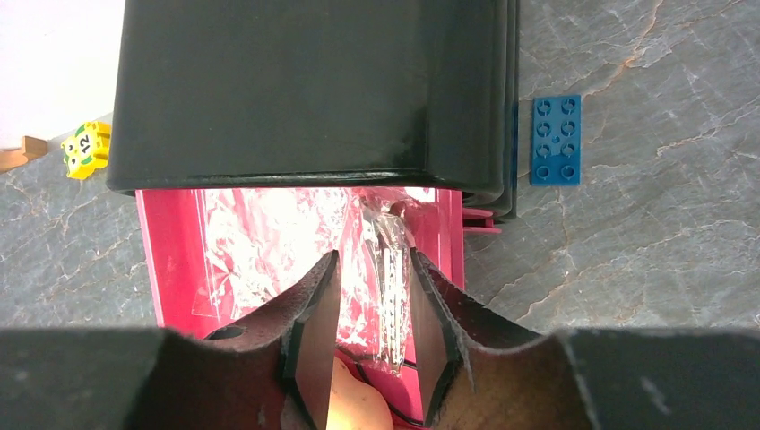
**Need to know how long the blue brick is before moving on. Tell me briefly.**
It's 6.3 cm long.

